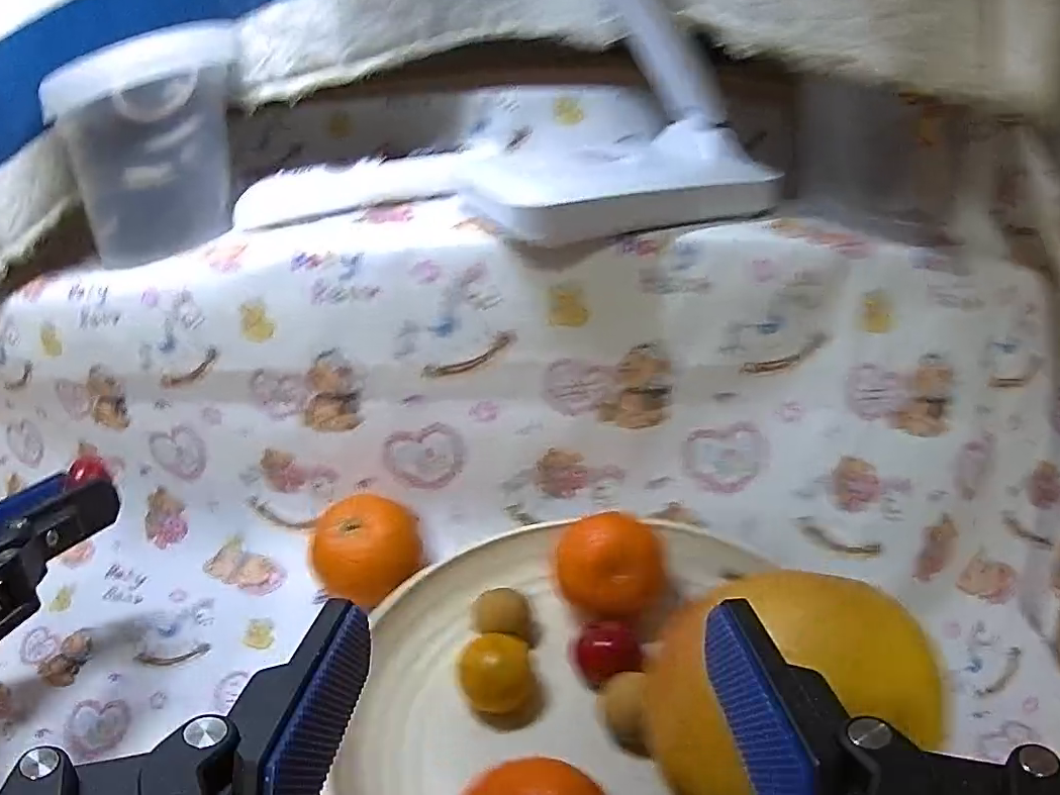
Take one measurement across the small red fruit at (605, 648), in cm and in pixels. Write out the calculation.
True span: about 2.3 cm
Endpoints: (575, 661), (635, 637)
Span in the image = sqrt((635 - 575)^2 + (661 - 637)^2) = 65 px
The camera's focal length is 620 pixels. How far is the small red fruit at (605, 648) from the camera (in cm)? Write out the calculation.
Depth = focal length * true span / span in the image = 620 * 2.3 / 65 = 21.9 cm
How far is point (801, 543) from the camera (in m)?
0.255
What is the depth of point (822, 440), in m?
0.249
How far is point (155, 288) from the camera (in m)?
0.235
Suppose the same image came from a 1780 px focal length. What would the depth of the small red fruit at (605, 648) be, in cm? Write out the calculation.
Depth = focal length * true span / span in the image = 1780 * 2.3 / 65 = 63.0 cm
